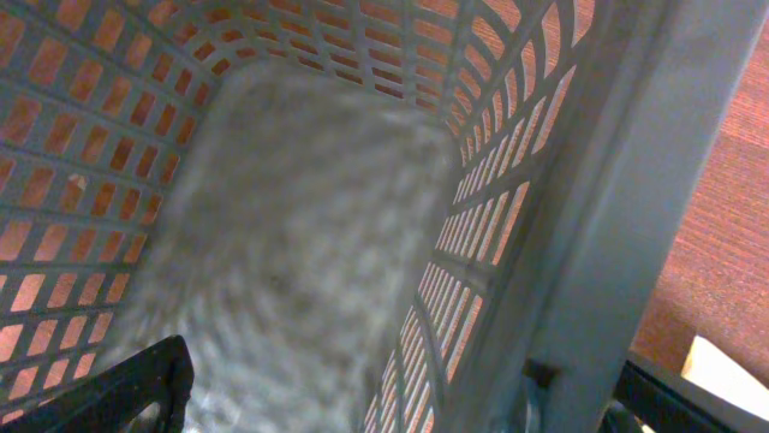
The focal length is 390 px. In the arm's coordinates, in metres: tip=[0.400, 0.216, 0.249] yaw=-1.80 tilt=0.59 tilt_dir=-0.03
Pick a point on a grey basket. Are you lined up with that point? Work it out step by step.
Grey basket: pixel (100, 158)
Spot straight below the gripper: (418, 294)
Error right in the picture: about -0.215 m
Error up in the picture: about 0.093 m
Picture right, in the arm's axes = (cos(yaw), sin(yaw)) = (cos(-1.80), sin(-1.80)) = (-0.227, -0.974)
Picture up, in the arm's axes = (-sin(yaw), cos(yaw)) = (0.974, -0.227)
Move = error right * picture right + error up * picture up = -0.215 * (-0.227, -0.974) + 0.093 * (0.974, -0.227) = (0.139, 0.188) m
Goal = tip + move = (0.400, 0.216) + (0.139, 0.188) = (0.539, 0.404) m
Length of the move = sqrt(0.139^2 + 0.188^2) = 0.234 m
Lined up (within 0.02 m)? 0.234 >= 0.02, so no
